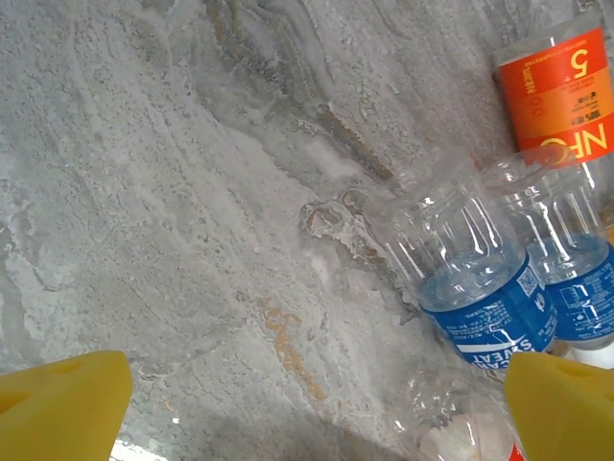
Question: The gripper must shift which way to line up with the orange-label bottle near (561, 96), left or right?
Answer: That's right.

Question: How far up or down in the gripper frame must the TCP shift to be aligned with the orange-label bottle near (561, 96)?
Answer: Should be 4.7 centimetres up.

Question: Tell me the along-axis distance from the gripper's tips to the orange-label bottle near (561, 96).
Answer: It's 17.7 centimetres.

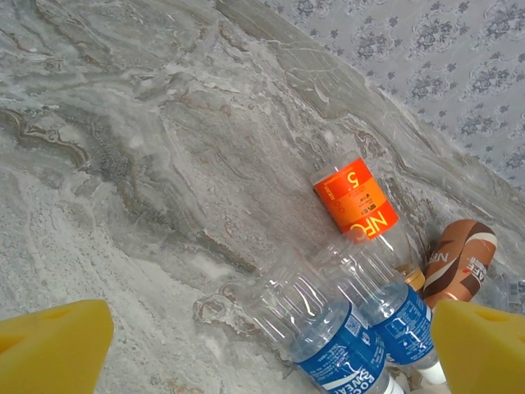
Question: The gripper must shift which way to line up with the orange-label bottle near (358, 205), left or right?
Answer: That's right.

Question: Tell me the along-axis distance from the gripper's tips to the orange-label bottle near (358, 205).
Answer: It's 21.6 centimetres.

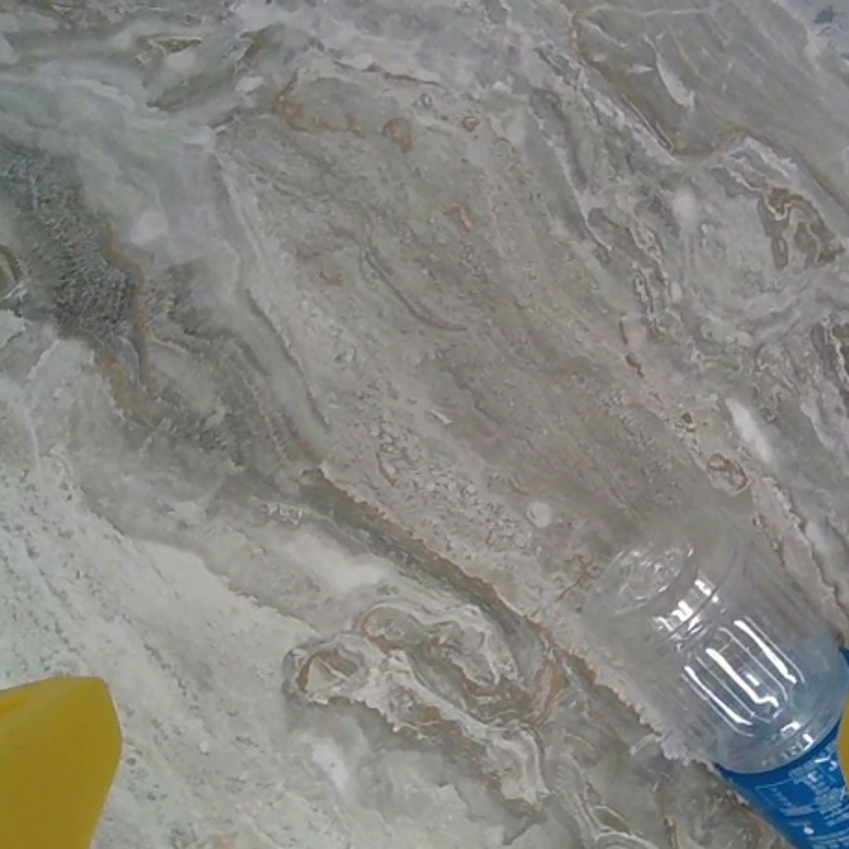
Question: The gripper must shift which way to line up with the blue label near (796, 798), left or right?
Answer: That's right.

Question: Tell me the along-axis distance from the gripper's tips to the blue label near (796, 798).
Answer: It's 9.7 centimetres.

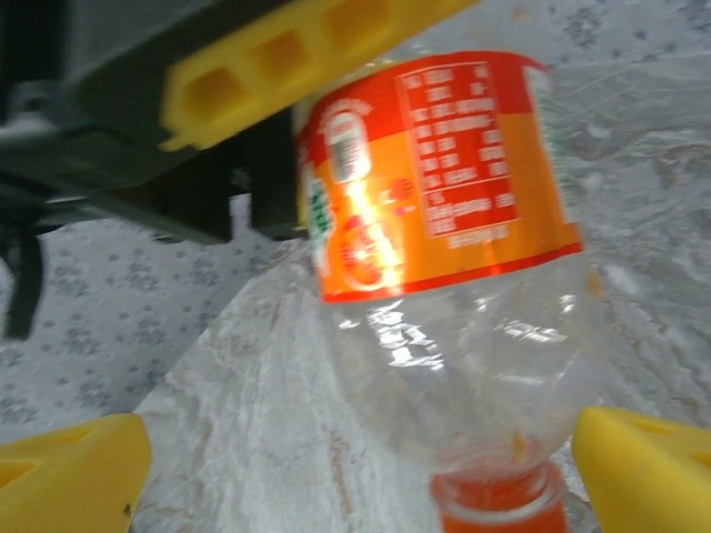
Question: The gripper must shift which way to line up with the orange-labelled bottle near (444, 221), left or right?
Answer: That's right.

Question: Tell me the along-axis distance from the gripper's tips to the orange-labelled bottle near (444, 221).
Answer: It's 0.5 centimetres.

